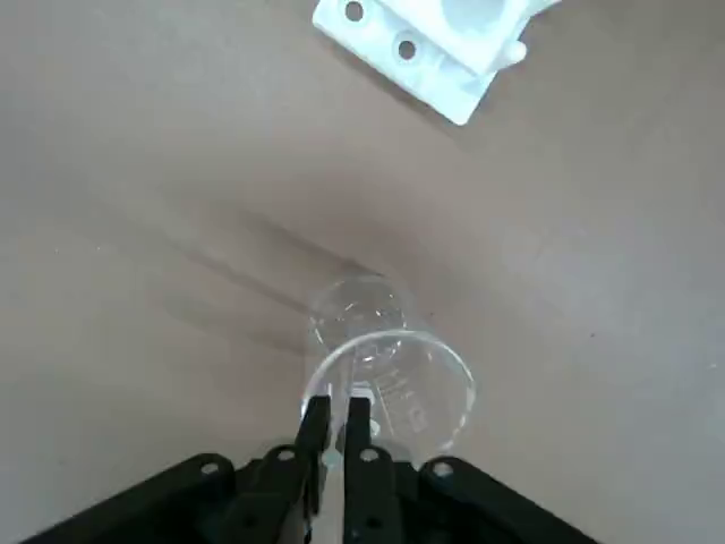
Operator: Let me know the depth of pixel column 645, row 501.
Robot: about 14.8 inches
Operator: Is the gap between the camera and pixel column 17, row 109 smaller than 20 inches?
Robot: yes
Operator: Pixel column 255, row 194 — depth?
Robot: about 9.8 inches
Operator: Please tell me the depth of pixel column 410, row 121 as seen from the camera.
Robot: about 9.8 inches
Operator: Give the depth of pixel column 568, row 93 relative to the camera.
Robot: about 10.2 inches
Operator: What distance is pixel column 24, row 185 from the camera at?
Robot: about 9.0 inches
